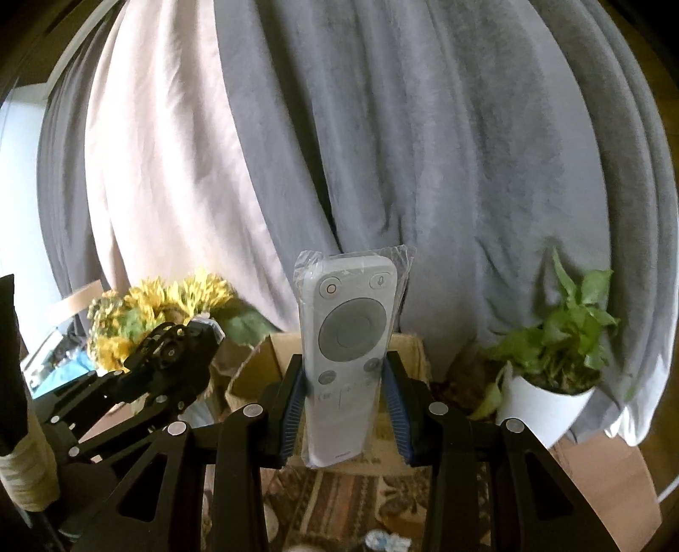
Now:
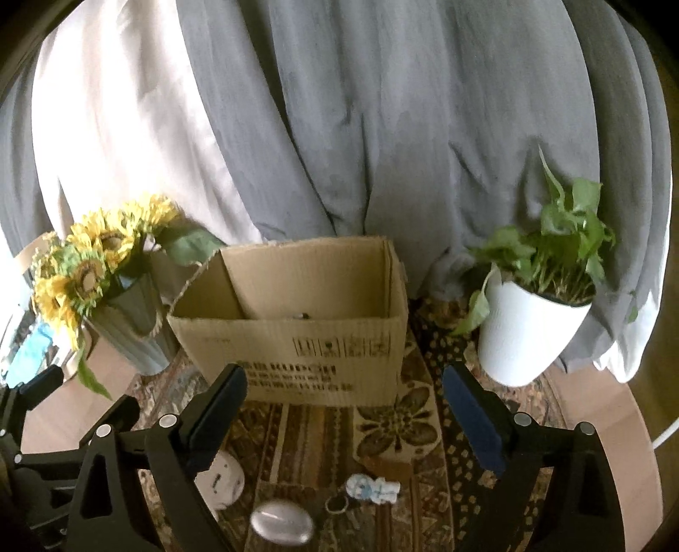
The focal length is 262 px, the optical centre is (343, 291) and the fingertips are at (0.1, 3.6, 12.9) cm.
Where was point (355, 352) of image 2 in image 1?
[385, 436]
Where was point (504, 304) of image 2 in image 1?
[515, 394]
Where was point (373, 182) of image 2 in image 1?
[407, 285]
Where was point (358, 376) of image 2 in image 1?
[385, 452]
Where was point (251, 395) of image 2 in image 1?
[290, 460]
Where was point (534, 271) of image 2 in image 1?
[543, 364]
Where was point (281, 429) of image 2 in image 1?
[315, 489]
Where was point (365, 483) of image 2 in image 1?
[382, 537]
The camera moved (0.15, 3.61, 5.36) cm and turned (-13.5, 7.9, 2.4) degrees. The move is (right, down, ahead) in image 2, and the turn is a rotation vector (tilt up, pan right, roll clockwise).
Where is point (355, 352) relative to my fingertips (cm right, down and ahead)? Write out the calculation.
Match in image 1: (385, 436)
Lens distortion: too large to triangulate
Depth by eye ≈ 21.8 cm
Right of the camera = (x − centre x) × depth / focal length = (355 − 343) × 21.8 / 262 = 1.0 cm
Down from the camera = (y − centre y) × depth / focal length = (352 − 291) × 21.8 / 262 = 5.1 cm
Offset = (right, down, depth) − fingertips = (1.0, 5.1, 21.8) − (0.1, 3.6, 12.9) = (0.9, 1.5, 8.9) cm
Between the fingers? no
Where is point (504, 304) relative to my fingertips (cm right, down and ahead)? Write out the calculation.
Match in image 1: (515, 394)
Lens distortion: too large to triangulate
Depth by eye ≈ 23.2 cm
Right of the camera ≈ 16.5 cm
Down from the camera ≈ 1.3 cm
Offset = (right, down, depth) − fingertips = (16.5, 1.3, 23.2) − (0.1, 3.6, 12.9) = (16.4, -2.3, 10.3) cm
Between the fingers? no
